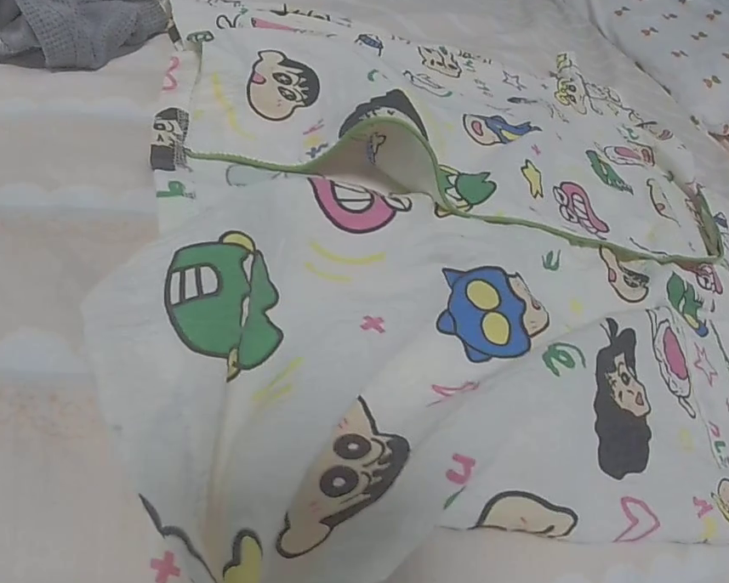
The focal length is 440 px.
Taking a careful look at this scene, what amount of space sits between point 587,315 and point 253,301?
157 millimetres

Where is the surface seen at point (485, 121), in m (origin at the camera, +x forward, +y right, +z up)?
(0.289, 0.080, 0.109)

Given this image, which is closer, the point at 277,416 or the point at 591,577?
the point at 277,416

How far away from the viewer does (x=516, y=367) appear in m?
0.14

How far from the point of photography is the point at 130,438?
9.2 centimetres

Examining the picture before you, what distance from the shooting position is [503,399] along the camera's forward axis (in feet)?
0.43

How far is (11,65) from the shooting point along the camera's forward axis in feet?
0.68

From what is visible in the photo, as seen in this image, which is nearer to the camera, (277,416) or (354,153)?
(277,416)

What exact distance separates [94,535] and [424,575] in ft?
0.30

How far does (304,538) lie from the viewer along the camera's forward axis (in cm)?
9.4

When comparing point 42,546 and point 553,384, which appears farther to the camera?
point 553,384

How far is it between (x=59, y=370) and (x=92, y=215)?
72mm

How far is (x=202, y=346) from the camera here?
10.5cm

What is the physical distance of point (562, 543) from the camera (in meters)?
0.13

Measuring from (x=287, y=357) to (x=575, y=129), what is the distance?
0.36 metres

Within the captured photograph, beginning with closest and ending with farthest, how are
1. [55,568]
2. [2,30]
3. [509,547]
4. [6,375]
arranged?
1. [55,568]
2. [6,375]
3. [509,547]
4. [2,30]

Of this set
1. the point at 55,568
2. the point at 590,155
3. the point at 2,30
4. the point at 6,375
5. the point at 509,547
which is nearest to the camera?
the point at 55,568

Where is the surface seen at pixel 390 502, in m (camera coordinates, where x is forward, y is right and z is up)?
(0.105, 0.008, -0.052)

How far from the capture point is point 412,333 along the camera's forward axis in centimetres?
14.5

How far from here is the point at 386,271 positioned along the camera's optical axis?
0.16m

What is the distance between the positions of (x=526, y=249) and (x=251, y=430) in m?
0.16

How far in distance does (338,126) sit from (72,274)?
0.14m

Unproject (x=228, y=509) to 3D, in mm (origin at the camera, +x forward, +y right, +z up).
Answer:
(91, -30, -50)
